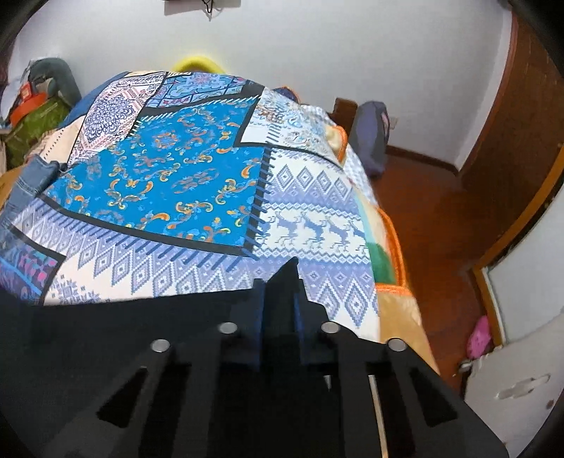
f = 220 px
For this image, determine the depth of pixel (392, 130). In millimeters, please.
In this image, the depth of pixel (392, 130) is roughly 1270mm.

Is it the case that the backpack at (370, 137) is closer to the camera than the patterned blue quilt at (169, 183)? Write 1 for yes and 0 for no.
0

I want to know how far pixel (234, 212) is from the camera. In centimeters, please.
The z-distance from the camera to pixel (234, 212) is 18.8cm.

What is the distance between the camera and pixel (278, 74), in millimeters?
Measured from the camera, pixel (278, 74) is 981mm away.

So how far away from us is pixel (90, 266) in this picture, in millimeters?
From the viewpoint of this photo, pixel (90, 266) is 127mm away.

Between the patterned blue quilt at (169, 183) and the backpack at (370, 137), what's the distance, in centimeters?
The actual distance between the patterned blue quilt at (169, 183) and the backpack at (370, 137) is close to 115.8cm.

